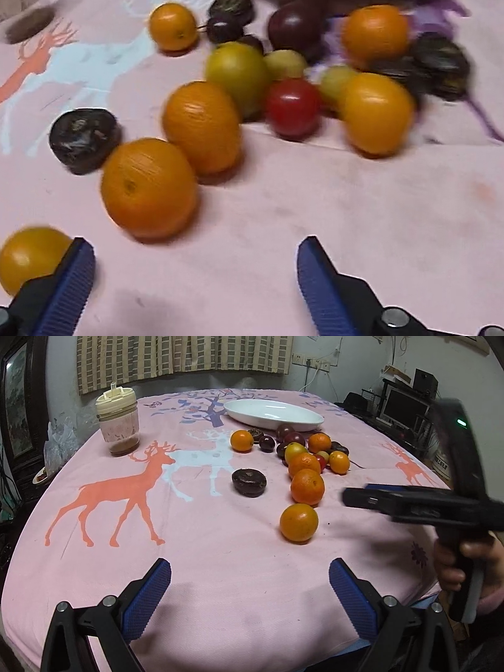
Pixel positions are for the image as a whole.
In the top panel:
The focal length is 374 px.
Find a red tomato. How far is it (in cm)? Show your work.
Pixel: (293, 107)
Edge pixels: (294, 77), (294, 141)
Apparent span = 141 - 77 = 64 px
True span ≈ 3.2 cm
Depth = focal length * true span / apparent span = 374 * 3.2 / 64 = 18.7 cm
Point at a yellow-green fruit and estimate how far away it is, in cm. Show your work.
Pixel: (236, 72)
Edge pixels: (216, 48), (264, 99)
Apparent span = sqrt((264 - 216)^2 + (99 - 48)^2) = 70 px
True span ≈ 3.8 cm
Depth = focal length * true span / apparent span = 374 * 3.8 / 70 = 20.3 cm
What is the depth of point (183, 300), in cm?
14.3
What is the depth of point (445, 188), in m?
0.14
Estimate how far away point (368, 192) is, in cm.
15.4
